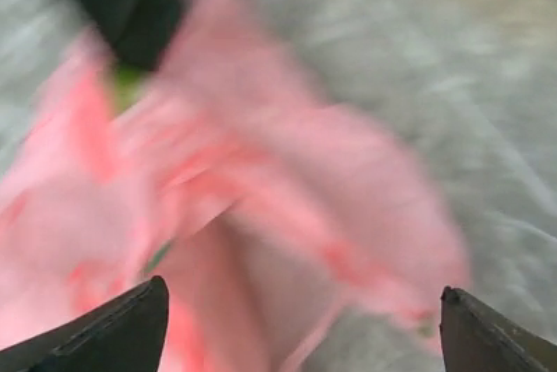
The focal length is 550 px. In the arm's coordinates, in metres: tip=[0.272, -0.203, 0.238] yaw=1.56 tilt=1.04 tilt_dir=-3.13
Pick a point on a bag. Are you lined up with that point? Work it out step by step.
Bag: at (278, 213)
Going straight down, the gripper lands at: (326, 310)
Gap right in the picture ~ -0.030 m
Gap up in the picture ~ 0.058 m
Picture right, in the arm's axes = (cos(yaw), sin(yaw)) = (cos(1.56), sin(1.56)) = (0.011, 1.000)
Picture up, in the arm's axes = (-sin(yaw), cos(yaw)) = (-1.000, 0.011)
Move = gap right * picture right + gap up * picture up = -0.030 * (0.011, 1.000) + 0.058 * (-1.000, 0.011) = (-0.058, -0.029) m
New position = tip + move = (0.272, -0.203) + (-0.058, -0.029) = (0.214, -0.232) m
Distance to move = sqrt((-0.058)**2 + (-0.029)**2) = 0.065 m
Lined up (within 0.02 m)? 0.065 >= 0.02, so no
